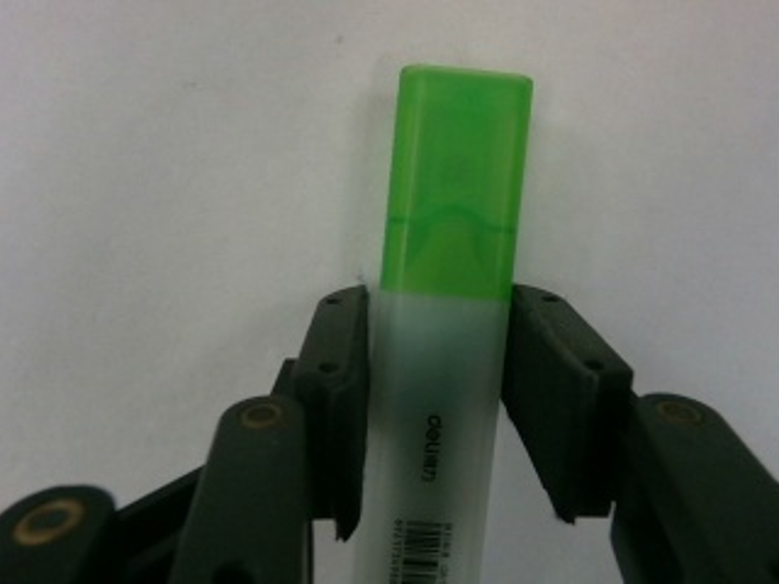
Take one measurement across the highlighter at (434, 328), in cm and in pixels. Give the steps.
Physical span ~ 2.1 cm
Endpoints: (373, 322), (504, 336)
Span in the image = sqrt((504 - 373)**2 + (336 - 322)**2) = 132 px
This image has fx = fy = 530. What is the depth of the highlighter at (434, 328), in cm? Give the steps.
Distance from the camera = focal length * physical span / span in the image = 530 * 2.1 / 132 = 8.4 cm
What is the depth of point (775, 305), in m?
0.109
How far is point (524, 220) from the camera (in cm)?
10.9
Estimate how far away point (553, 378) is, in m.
0.074
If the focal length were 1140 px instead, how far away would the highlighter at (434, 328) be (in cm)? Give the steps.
Distance from the camera = focal length * physical span / span in the image = 1140 * 2.1 / 132 = 18.1 cm
